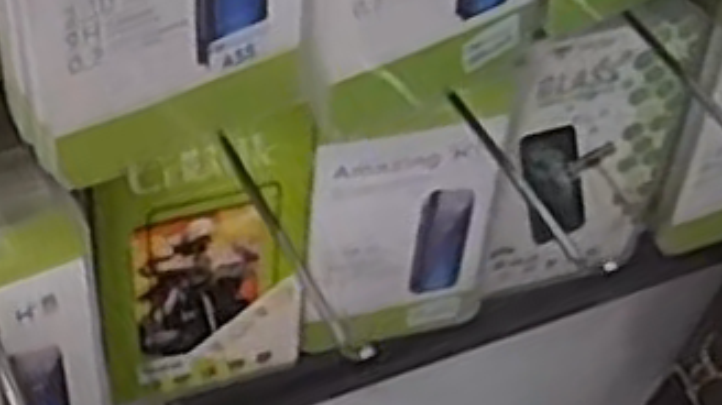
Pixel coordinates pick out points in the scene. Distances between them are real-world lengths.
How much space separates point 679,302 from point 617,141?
1.354 ft

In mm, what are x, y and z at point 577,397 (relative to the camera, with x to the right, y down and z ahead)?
(173, 156, 1117)

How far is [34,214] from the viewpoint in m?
0.487

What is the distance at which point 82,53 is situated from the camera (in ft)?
1.316

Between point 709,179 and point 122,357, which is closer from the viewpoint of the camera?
point 122,357

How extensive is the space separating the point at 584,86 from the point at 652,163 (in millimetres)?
79

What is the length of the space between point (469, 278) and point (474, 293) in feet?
0.040

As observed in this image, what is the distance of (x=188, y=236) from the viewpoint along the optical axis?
1.847 feet

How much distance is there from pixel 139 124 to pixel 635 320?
2.030ft

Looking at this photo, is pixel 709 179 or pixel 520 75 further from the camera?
pixel 709 179

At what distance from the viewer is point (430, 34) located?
1.495 ft

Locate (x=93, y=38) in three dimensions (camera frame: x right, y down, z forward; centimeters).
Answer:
(-7.7, -4.7, 39.8)

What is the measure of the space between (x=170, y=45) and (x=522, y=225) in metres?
0.286

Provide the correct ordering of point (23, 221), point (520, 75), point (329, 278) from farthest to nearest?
point (329, 278) → point (520, 75) → point (23, 221)

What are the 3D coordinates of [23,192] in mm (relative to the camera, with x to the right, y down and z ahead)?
(-120, -4, 492)

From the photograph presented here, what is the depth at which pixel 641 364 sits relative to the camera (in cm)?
107.6

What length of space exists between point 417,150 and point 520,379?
587 mm

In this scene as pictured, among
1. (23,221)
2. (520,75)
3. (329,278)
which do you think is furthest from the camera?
(329,278)

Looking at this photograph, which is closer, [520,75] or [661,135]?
[520,75]

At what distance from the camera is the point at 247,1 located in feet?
1.403

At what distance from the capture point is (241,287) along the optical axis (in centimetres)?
59.2

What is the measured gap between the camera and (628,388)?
108.9cm

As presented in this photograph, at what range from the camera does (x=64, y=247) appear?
0.494m
